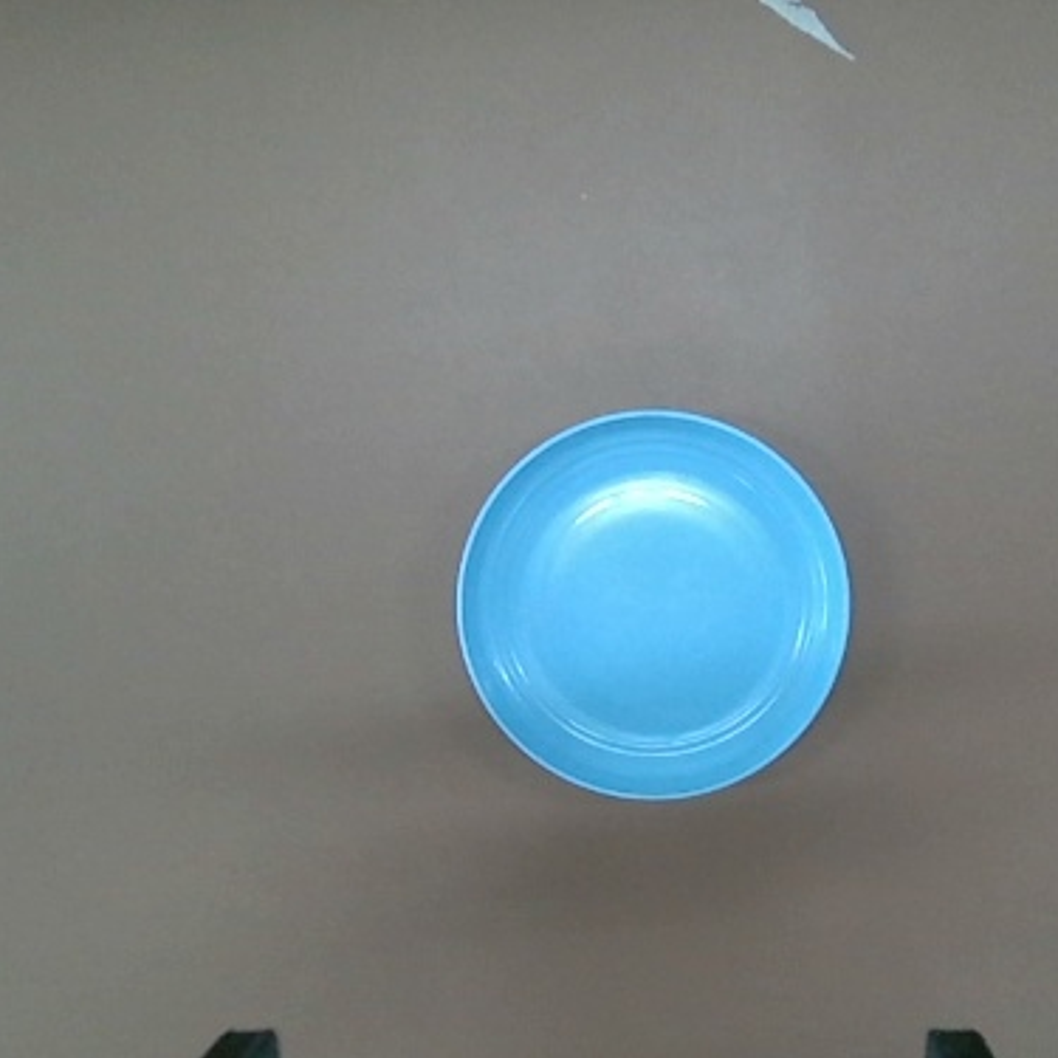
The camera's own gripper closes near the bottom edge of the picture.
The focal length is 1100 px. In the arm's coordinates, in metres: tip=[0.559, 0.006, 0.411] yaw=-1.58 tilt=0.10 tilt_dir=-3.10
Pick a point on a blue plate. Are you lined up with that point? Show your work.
Blue plate: pixel (650, 571)
Where the gripper would land: (650, 612)
Offset right in the picture ≈ 0.001 m
Offset up in the picture ≈ 0.021 m
Picture right, in the arm's axes = (cos(yaw), sin(yaw)) = (cos(-1.58), sin(-1.58)) = (-0.009, -1.000)
Picture up, in the arm's axes = (-sin(yaw), cos(yaw)) = (1.000, -0.009)
Move = offset right · picture right + offset up · picture up = 0.001 · (-0.009, -1.000) + 0.021 · (1.000, -0.009) = (0.021, -0.001) m
Target = tip + move = (0.559, 0.006) + (0.021, -0.001) = (0.580, 0.005) m
Distance to move = √(0.021² + (-0.001)²) = 0.021 m
Lined up (within 0.02 m)? 0.021 ≥ 0.02, so no
